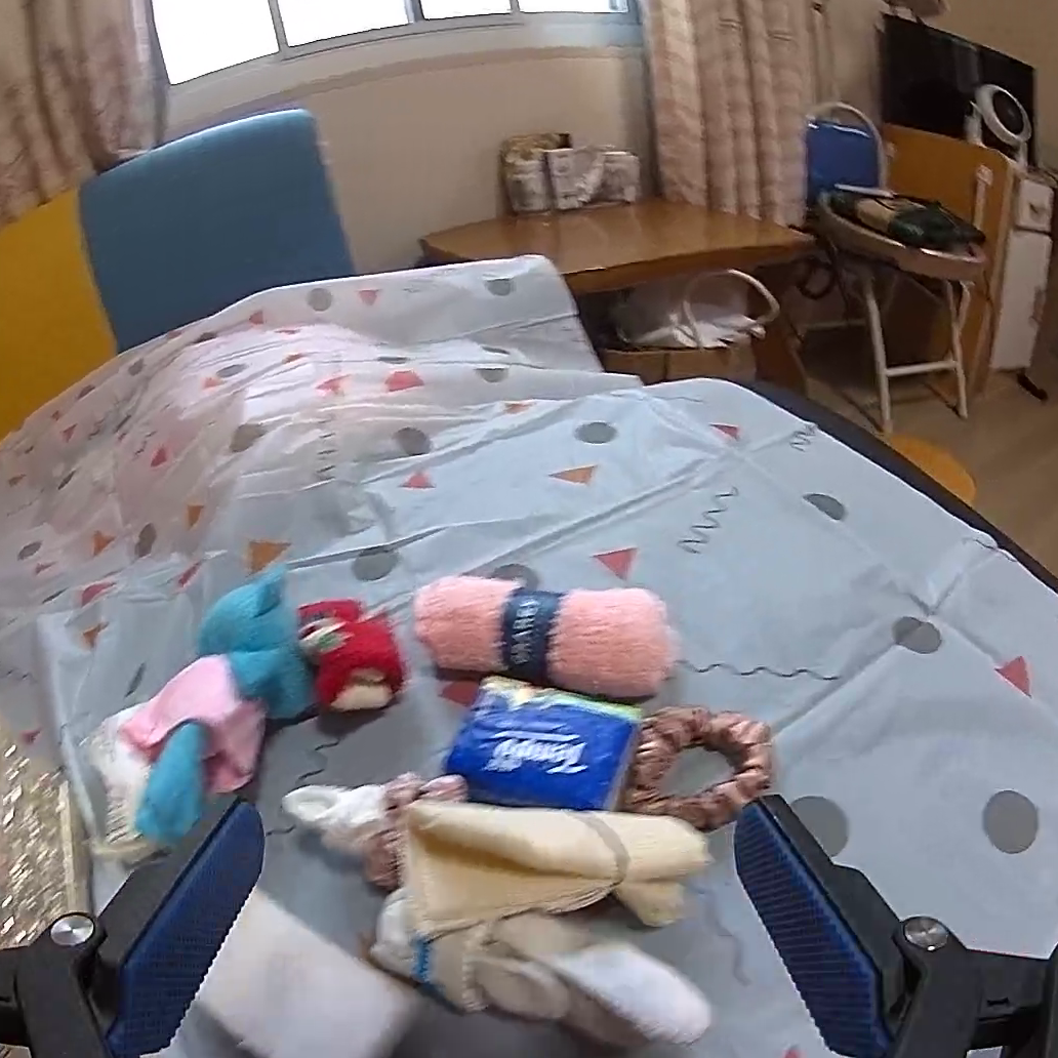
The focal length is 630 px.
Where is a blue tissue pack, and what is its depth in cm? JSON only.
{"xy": [541, 753], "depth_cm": 25.1}
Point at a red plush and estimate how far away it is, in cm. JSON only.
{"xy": [353, 666], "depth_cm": 28.2}
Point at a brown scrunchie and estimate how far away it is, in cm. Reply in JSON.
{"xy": [705, 758], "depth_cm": 26.5}
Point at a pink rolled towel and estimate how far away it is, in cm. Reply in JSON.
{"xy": [541, 624], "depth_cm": 29.3}
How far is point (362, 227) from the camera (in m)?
1.029
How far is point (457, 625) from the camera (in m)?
0.305
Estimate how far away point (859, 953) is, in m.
0.065
